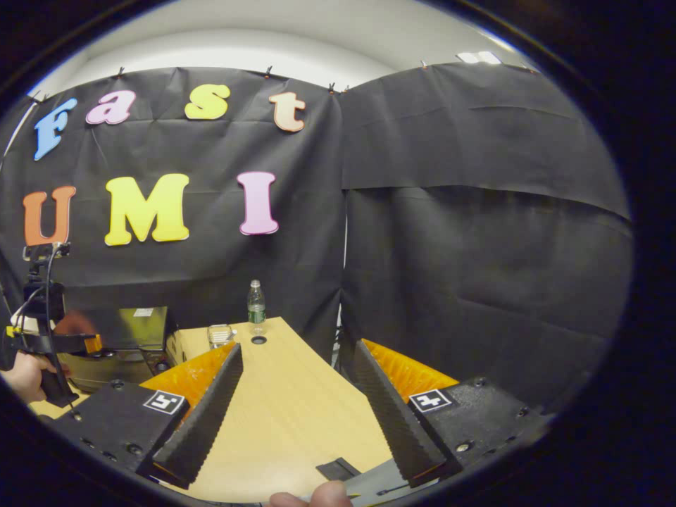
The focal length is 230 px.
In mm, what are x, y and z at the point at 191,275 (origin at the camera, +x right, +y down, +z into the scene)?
(-550, 95, 714)

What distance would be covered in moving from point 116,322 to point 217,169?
723 mm

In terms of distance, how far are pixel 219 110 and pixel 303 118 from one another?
0.426m

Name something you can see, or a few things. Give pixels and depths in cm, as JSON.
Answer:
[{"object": "wooden table", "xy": [286, 408], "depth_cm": 38.6}]

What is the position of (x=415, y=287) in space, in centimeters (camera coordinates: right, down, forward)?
(30.1, 14.3, 81.6)

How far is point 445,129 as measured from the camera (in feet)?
2.055

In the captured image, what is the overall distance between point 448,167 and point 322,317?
973 mm

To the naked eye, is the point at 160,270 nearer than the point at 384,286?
Yes

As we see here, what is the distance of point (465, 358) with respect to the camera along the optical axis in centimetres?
62.0

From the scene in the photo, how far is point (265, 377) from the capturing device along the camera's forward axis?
48.3 cm

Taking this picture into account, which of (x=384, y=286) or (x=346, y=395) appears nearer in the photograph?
(x=346, y=395)

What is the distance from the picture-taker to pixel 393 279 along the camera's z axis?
2.987 ft

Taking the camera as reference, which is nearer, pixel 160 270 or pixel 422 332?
pixel 160 270

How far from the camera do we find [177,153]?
0.624 m

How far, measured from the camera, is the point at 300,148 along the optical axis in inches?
36.49

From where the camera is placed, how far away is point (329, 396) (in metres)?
0.446

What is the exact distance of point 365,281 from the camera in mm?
1035

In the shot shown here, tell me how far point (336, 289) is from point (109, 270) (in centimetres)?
106.8
